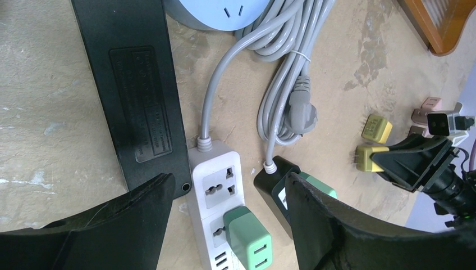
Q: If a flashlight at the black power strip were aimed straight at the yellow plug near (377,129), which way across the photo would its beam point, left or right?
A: right
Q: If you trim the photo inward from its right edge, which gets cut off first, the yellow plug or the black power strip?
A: the yellow plug
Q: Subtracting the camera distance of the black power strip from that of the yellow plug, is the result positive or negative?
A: positive
